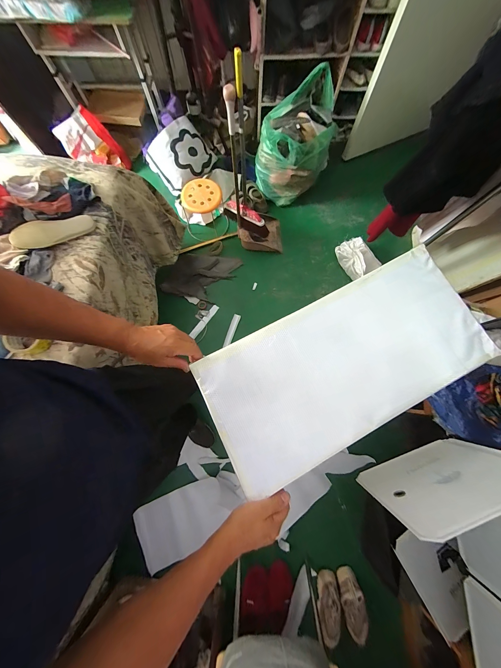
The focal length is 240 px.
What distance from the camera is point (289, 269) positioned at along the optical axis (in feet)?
5.085

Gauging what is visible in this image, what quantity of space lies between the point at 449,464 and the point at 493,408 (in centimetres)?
26.7

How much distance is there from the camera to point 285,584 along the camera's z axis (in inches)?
44.53

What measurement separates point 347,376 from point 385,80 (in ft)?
6.170

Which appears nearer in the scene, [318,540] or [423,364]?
[423,364]

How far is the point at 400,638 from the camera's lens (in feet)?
3.786

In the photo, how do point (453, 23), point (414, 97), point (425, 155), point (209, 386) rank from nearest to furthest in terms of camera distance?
point (209, 386) < point (425, 155) < point (453, 23) < point (414, 97)

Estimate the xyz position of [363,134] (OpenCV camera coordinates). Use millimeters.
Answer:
(798, -1404, 1680)

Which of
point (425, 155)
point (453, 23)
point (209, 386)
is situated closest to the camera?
point (209, 386)

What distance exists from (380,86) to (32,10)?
1.781 metres

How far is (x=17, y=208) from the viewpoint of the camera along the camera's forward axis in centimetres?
75.5

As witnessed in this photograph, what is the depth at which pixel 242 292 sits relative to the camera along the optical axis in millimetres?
1539

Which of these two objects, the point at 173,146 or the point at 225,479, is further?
the point at 173,146

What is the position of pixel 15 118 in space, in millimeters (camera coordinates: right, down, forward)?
(-1554, -1422, 1576)

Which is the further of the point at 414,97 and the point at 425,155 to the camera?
the point at 414,97

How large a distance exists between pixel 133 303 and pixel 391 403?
104.0 centimetres

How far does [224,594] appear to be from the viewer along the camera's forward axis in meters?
1.120

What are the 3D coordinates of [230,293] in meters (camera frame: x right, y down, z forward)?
(-0.127, -0.263, 1.545)

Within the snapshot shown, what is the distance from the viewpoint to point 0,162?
0.886 metres

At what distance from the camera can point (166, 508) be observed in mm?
1108

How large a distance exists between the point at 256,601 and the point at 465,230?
6.919ft

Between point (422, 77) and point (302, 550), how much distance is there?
268.3cm

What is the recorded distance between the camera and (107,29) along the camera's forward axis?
3.769 ft
